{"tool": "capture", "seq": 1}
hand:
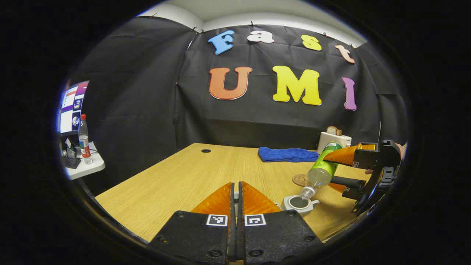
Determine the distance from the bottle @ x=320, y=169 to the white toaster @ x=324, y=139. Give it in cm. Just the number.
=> 52.9
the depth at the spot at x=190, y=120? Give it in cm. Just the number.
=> 83.1
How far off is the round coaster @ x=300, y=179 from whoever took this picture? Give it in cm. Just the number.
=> 33.9
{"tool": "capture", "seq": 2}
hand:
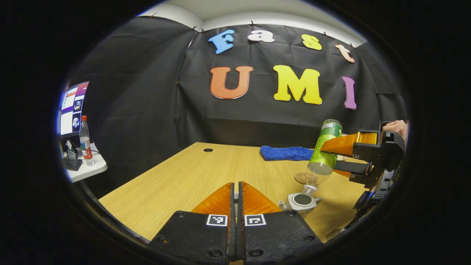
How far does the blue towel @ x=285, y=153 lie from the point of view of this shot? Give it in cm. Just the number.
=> 57.5
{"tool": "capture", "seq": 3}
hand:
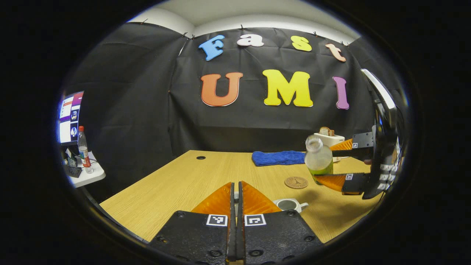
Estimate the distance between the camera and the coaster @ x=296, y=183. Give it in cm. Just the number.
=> 35.3
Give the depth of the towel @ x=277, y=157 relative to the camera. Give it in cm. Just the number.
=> 57.8
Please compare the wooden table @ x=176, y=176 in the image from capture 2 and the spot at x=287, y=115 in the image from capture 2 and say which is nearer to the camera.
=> wooden table @ x=176, y=176 in the image from capture 2
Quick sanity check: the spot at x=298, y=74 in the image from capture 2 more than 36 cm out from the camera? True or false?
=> True
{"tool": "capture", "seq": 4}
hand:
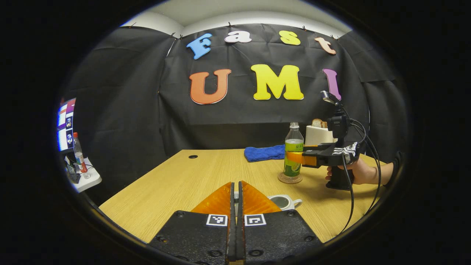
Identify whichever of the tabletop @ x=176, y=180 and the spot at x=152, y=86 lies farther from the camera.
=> spot at x=152, y=86
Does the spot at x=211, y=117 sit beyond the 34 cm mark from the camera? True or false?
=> True
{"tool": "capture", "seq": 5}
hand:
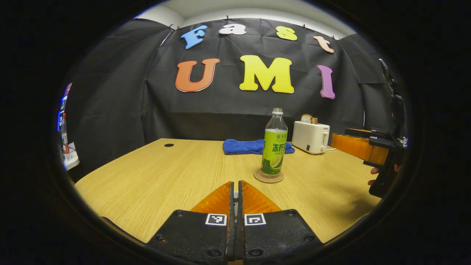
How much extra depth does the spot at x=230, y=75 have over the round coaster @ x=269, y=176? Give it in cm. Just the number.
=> 35.7
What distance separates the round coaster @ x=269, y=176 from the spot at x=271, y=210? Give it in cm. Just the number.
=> 23.2
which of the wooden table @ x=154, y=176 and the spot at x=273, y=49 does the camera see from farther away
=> spot at x=273, y=49
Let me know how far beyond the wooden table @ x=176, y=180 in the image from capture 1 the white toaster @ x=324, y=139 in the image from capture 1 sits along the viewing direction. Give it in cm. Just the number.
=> 23.1
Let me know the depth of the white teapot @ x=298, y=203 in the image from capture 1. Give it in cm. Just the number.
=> 16.1
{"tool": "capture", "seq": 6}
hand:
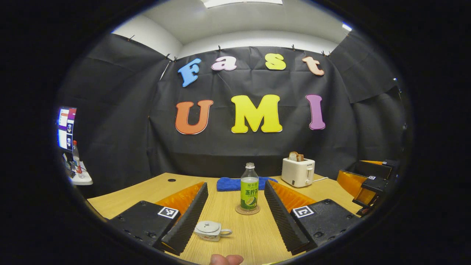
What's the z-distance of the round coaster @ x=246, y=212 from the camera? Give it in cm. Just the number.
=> 32.2
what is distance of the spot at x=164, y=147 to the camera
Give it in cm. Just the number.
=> 81.3
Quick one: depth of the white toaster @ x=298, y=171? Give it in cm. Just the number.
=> 48.1
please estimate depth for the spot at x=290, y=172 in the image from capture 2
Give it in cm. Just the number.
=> 40.3
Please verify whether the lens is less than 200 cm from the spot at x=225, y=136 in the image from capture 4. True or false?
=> True
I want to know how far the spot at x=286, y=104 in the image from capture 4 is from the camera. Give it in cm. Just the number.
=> 68.7
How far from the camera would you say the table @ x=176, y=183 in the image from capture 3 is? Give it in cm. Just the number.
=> 34.2
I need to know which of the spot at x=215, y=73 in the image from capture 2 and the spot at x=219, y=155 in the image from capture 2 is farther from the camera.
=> spot at x=215, y=73 in the image from capture 2
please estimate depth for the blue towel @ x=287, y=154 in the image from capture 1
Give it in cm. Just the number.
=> 56.8
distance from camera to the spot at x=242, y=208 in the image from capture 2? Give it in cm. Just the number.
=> 8.5
